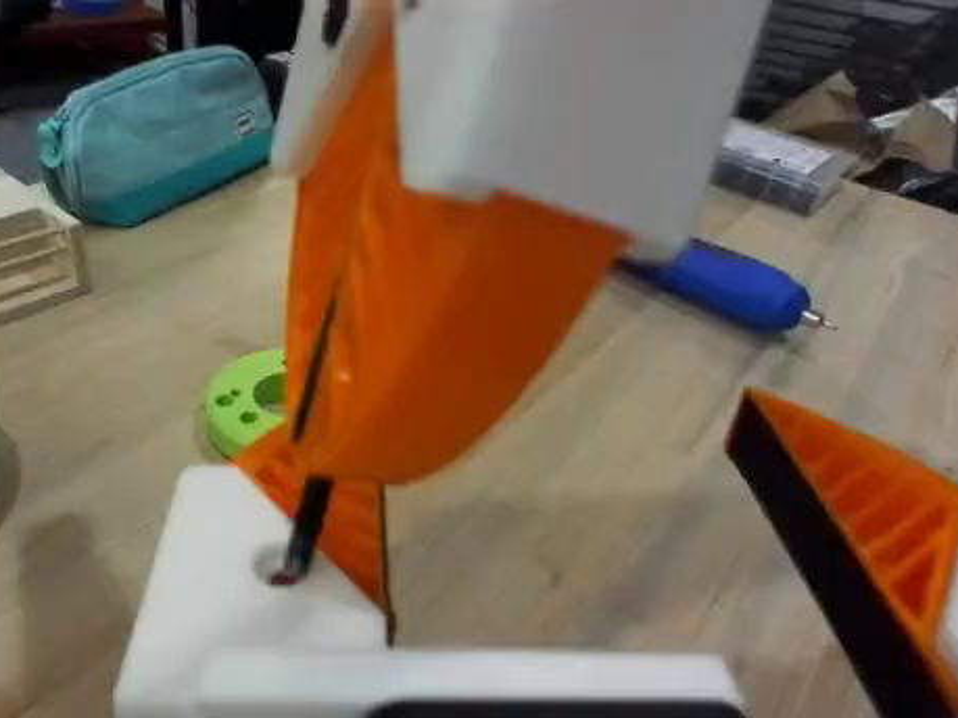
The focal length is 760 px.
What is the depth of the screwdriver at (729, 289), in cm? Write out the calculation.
Physical size ≈ 4.6 cm
Endpoints: (718, 315), (744, 256)
Size in the image = √((744 − 718)² + (315 − 256)²) = 64 px
Depth = focal length × physical size / size in the image = 760 × 4.6 / 64 = 54.6 cm
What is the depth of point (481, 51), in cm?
9.2
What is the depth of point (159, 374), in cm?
45.0
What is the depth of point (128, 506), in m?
0.369
